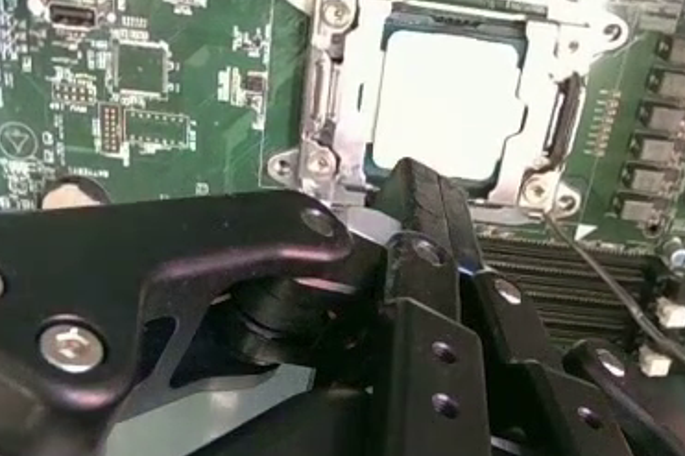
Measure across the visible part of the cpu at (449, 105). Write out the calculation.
Actual size: about 4.5 cm
Edges: (376, 94), (520, 117)
Size in pixels = sqrt((520 - 376)^2 + (117 - 94)^2) = 146 px
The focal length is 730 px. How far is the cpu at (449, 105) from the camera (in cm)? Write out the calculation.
Depth = focal length * actual size / size in pixels = 730 * 4.5 / 146 = 22.5 cm
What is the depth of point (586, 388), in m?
0.102
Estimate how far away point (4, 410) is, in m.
0.065
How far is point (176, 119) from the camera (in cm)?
23.3
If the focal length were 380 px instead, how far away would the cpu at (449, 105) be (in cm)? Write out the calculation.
Depth = focal length * actual size / size in pixels = 380 * 4.5 / 146 = 11.7 cm
